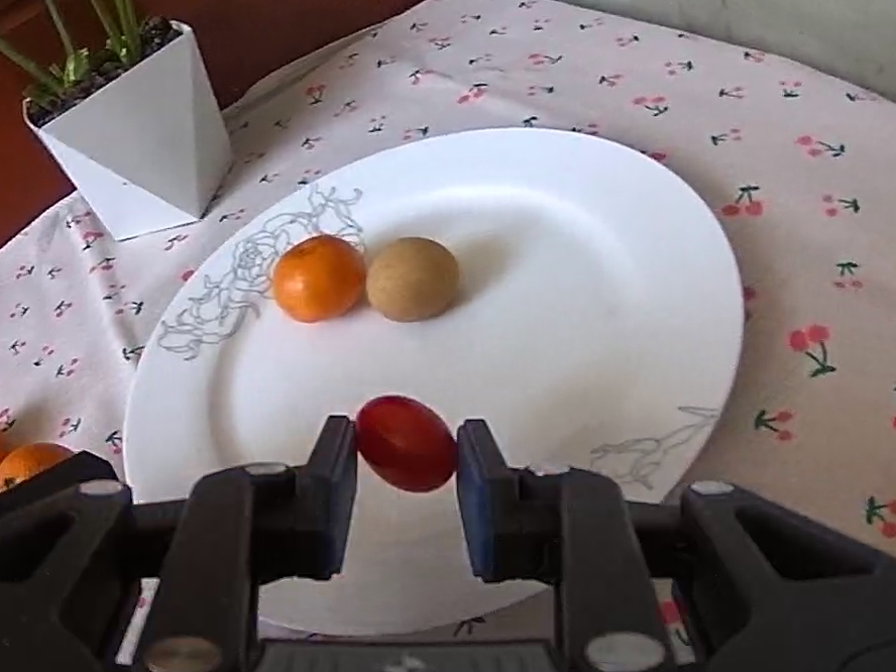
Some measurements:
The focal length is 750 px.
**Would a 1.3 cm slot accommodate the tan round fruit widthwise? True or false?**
False

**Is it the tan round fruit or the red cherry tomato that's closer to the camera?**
Going with the red cherry tomato.

